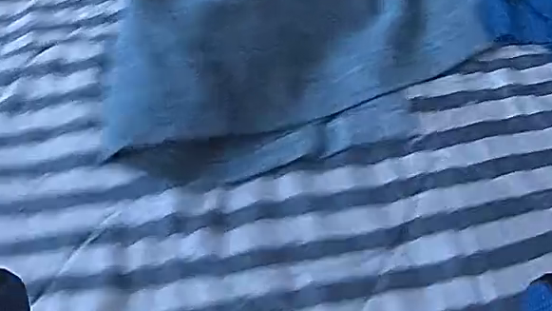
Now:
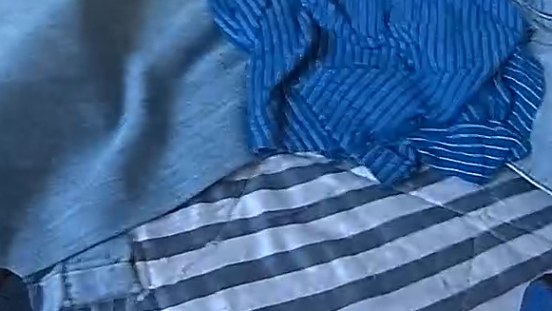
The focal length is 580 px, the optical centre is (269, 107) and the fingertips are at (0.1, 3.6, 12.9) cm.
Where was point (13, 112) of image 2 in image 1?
out of view
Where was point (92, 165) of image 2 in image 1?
[365, 37]
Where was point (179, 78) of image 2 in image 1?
out of view
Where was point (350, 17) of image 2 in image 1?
out of view
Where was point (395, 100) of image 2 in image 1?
out of view
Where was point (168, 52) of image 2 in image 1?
out of view
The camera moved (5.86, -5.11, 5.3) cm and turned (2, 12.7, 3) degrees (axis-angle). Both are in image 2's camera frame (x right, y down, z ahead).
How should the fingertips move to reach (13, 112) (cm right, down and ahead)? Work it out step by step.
In image 1: out of view, so can't triangulate
Depth ≈ 23.2 cm
Right of the camera ≈ -11.0 cm
Down from the camera ≈ 0.2 cm
From the fingertips = (right, down, depth) - fingertips = (-11.0, 0.2, 23.2) - (0.1, 3.6, 12.9) = (-11.1, -3.4, 10.3) cm
Would closing now pinch that exact spot? no
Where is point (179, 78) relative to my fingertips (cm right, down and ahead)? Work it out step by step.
In image 1: out of view, so can't triangulate
Depth ≈ 29.2 cm
Right of the camera = (x - centre x) · depth / focal length = (179 - 269) · 29.2 / 580 = -4.5 cm
Down from the camera = (y - centre y) · depth / focal length = (78 - 107) · 29.2 / 580 = -1.5 cm
From the fingertips = (right, down, depth) - fingertips = (-4.5, -1.5, 29.2) - (0.1, 3.6, 12.9) = (-4.6, -5.1, 16.3) cm
Would closing now pinch that exact spot? no
